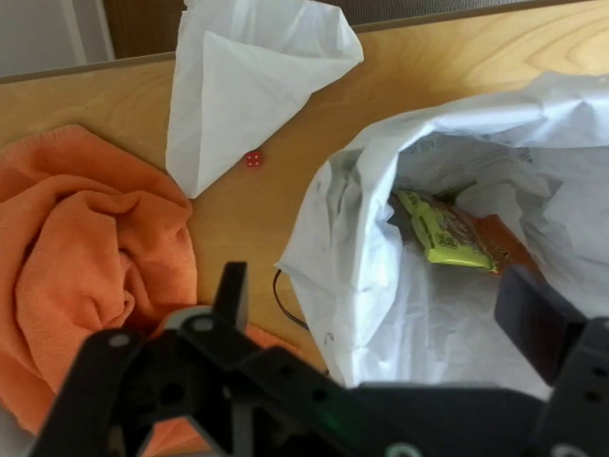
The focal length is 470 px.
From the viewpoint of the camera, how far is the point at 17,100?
0.458 meters

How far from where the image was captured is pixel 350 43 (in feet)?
1.489

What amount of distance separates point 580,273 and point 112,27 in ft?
3.792

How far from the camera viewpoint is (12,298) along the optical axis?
1.349 ft

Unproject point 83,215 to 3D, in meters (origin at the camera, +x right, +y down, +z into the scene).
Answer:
(-0.208, -0.012, 0.430)

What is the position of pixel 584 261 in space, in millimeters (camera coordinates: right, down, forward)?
(231, 28, 396)

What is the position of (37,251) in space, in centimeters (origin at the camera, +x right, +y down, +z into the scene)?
(-24.1, 2.0, 41.0)

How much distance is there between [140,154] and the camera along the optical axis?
481mm

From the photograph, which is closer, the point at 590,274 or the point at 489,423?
the point at 489,423

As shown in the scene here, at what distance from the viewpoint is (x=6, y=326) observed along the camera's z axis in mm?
410

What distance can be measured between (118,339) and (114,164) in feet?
1.343

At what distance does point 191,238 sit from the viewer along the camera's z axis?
0.512 meters

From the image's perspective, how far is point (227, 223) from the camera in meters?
0.510

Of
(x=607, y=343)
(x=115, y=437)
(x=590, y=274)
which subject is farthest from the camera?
(x=590, y=274)

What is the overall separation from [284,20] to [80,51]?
0.741m

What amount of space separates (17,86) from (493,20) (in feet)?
1.564

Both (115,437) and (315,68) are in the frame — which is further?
(315,68)

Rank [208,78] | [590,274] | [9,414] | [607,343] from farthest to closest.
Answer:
[9,414], [208,78], [590,274], [607,343]

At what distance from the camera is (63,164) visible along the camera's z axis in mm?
466

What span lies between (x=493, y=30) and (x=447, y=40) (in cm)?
4.7

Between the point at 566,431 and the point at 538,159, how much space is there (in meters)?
0.400

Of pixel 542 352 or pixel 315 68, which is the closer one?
pixel 542 352

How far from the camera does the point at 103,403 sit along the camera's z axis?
85 millimetres
